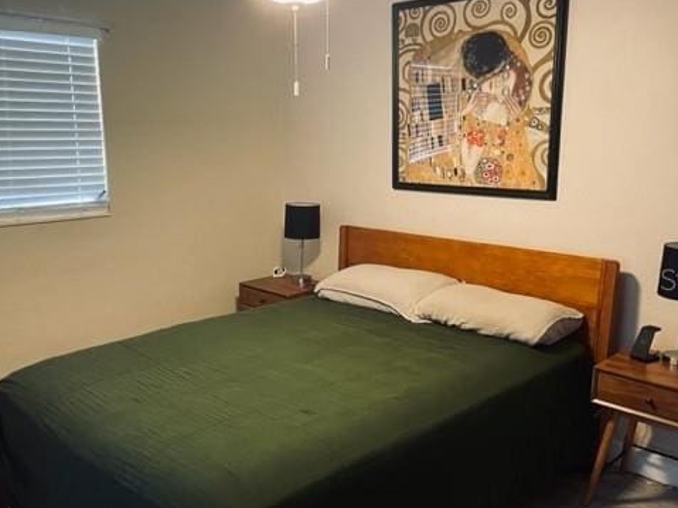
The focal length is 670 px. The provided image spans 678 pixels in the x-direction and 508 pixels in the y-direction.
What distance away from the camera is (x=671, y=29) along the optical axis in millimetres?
2631

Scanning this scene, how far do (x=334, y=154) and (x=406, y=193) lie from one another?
57 cm

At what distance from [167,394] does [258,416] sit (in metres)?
0.37

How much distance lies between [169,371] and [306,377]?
49 cm

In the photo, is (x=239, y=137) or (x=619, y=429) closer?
(x=619, y=429)

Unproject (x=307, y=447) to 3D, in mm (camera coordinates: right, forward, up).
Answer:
(-85, 1827, -532)

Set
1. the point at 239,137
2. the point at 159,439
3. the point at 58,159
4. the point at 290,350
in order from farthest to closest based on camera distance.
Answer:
the point at 239,137
the point at 58,159
the point at 290,350
the point at 159,439

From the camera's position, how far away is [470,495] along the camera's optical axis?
2203 millimetres

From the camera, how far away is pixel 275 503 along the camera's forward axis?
1.63 m

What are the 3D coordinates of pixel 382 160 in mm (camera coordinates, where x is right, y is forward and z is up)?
(239, 3687, 507)

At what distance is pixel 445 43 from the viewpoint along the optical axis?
3298 mm

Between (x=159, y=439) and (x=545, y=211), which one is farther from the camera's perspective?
(x=545, y=211)

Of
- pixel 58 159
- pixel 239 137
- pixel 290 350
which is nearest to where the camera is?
pixel 290 350

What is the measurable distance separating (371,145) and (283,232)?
0.79 metres

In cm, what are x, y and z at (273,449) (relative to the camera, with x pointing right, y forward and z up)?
(-18, 181, -53)

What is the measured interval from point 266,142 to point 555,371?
2282mm

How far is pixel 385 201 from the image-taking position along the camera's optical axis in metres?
3.71

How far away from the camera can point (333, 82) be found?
3881 mm

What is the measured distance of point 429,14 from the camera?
3331mm

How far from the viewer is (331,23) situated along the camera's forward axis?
3.83 meters

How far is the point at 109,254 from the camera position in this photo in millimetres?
3477

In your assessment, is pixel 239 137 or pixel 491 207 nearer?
pixel 491 207

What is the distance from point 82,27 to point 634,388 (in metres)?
2.88
